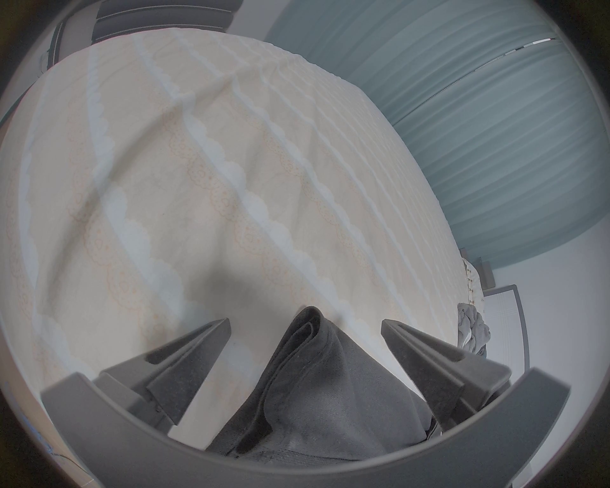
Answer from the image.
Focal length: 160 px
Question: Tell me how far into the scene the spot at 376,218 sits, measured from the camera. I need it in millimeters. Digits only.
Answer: 222

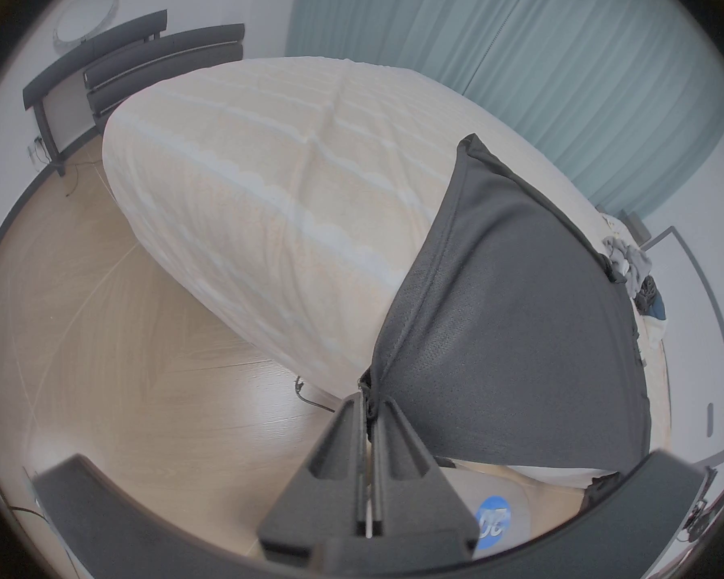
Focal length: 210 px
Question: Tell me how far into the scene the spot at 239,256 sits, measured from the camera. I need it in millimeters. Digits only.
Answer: 144

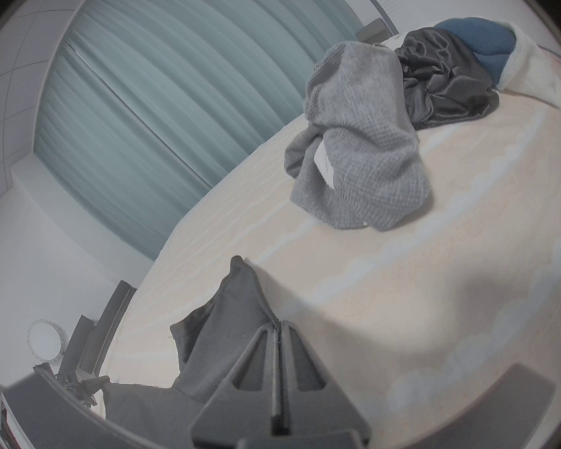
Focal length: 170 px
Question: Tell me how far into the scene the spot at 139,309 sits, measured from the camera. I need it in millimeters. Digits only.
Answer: 454

